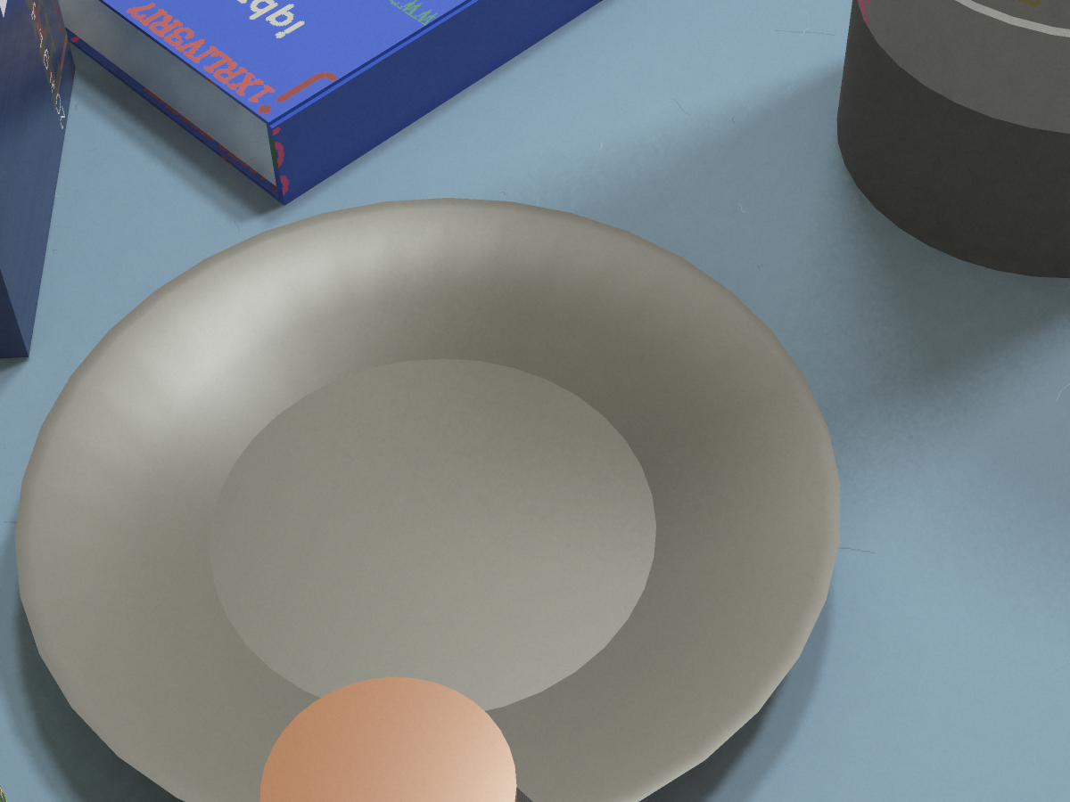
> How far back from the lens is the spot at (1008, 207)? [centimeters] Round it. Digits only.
40
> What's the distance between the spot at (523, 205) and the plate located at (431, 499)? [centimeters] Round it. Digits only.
7
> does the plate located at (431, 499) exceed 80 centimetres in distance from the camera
no
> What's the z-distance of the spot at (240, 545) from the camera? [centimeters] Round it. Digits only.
36
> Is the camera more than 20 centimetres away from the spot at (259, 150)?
yes
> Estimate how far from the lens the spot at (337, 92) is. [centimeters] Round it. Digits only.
42
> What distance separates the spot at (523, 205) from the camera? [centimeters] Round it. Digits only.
40
